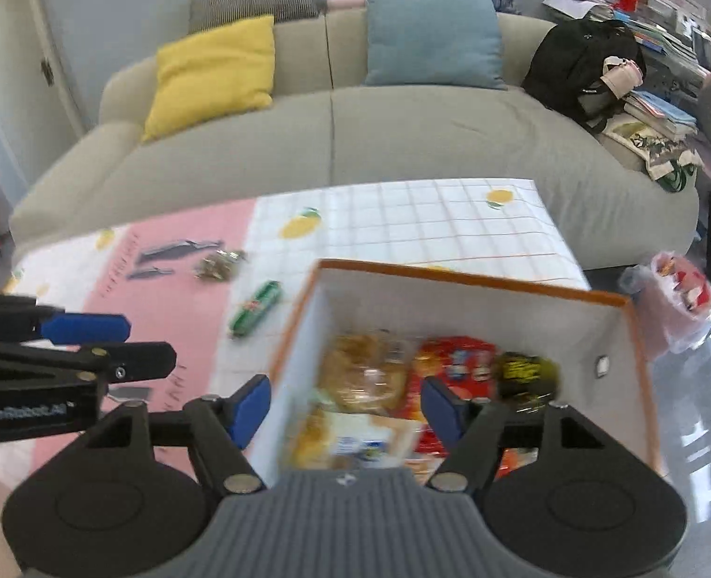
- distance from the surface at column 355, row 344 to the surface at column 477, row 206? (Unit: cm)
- Roughly 32 cm.
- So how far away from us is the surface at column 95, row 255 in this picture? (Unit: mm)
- Roughly 550 mm.
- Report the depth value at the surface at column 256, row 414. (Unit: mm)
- Roughly 114 mm.
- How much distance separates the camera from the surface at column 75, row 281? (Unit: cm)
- Roughly 51 cm.
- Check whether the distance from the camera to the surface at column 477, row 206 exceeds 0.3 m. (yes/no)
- Yes.
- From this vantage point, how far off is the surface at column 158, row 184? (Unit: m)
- Roughly 0.69 m.
